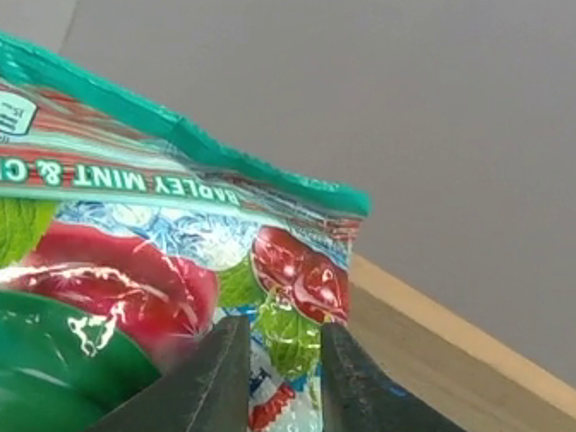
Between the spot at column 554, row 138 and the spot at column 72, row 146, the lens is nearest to the spot at column 72, row 146.
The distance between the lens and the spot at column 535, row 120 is 13.7 inches.
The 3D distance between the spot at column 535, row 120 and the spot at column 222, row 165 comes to 9.1 inches.
